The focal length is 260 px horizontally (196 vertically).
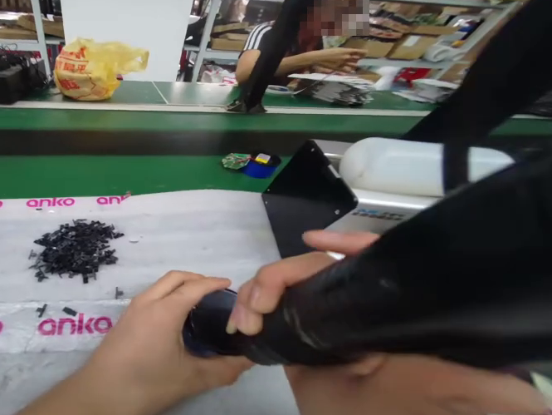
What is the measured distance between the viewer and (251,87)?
689 mm

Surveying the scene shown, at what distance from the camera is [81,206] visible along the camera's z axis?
28.8cm

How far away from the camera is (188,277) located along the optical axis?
0.24m

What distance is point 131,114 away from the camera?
1.953 feet

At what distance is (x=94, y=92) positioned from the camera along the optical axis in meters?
0.51

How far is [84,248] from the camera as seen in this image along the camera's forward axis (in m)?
0.25

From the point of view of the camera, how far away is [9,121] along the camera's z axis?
40.6 cm

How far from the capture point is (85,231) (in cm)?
25.9
